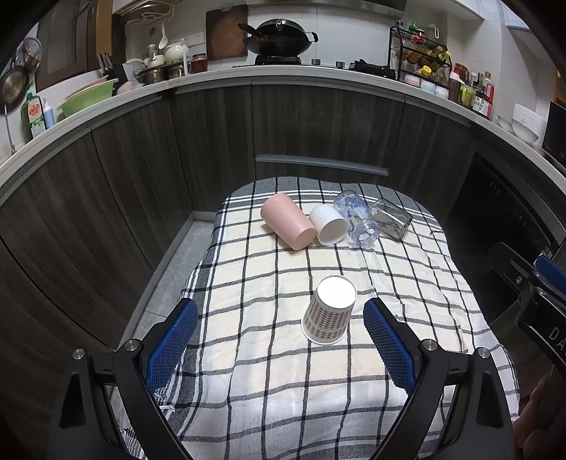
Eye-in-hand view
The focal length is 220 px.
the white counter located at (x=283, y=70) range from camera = 598 millimeters
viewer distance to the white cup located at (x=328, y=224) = 397 millimeters
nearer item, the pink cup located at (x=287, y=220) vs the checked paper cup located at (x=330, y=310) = the checked paper cup
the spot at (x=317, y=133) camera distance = 777 millimeters
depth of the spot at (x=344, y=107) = 680 millimeters
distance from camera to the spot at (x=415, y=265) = 393 millimeters
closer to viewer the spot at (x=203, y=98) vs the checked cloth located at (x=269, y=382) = the checked cloth located at (x=269, y=382)
